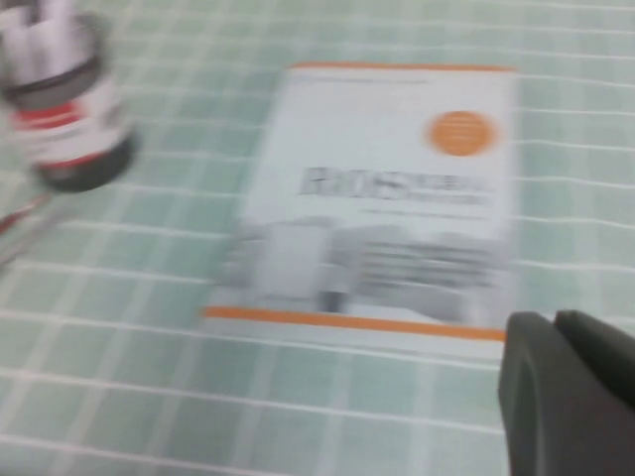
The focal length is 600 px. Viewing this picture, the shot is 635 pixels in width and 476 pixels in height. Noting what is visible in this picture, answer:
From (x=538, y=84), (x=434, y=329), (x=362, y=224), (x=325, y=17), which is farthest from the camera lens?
(x=325, y=17)

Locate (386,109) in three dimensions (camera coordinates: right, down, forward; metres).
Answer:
(0.063, -0.112, 0.495)

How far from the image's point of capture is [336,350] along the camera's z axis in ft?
1.214

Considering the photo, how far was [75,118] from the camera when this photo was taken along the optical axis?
428 mm

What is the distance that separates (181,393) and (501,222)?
0.778ft

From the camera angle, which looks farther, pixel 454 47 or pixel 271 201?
pixel 454 47

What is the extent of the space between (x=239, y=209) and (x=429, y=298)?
0.523 ft

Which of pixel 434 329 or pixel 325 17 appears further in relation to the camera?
pixel 325 17

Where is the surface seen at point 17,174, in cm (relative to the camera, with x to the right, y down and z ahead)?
(-23.5, -5.7, 48.6)

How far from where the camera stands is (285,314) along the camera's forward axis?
1.225 ft

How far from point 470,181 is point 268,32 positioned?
0.929 feet

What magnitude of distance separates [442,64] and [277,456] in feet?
1.198

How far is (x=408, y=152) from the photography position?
0.461 m

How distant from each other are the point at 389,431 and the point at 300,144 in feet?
0.778

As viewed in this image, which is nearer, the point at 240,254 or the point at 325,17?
the point at 240,254

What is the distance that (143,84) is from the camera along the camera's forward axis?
558mm

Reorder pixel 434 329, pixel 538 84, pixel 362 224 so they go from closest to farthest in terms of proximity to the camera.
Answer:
pixel 434 329, pixel 362 224, pixel 538 84

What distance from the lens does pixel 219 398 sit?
353mm

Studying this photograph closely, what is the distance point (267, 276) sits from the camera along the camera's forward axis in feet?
1.287

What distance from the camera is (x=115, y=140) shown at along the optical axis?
1.499 feet

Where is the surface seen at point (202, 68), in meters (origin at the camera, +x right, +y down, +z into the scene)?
(-0.101, -0.166, 0.569)

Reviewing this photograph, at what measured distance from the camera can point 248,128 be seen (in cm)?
51.1

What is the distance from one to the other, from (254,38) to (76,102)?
232mm
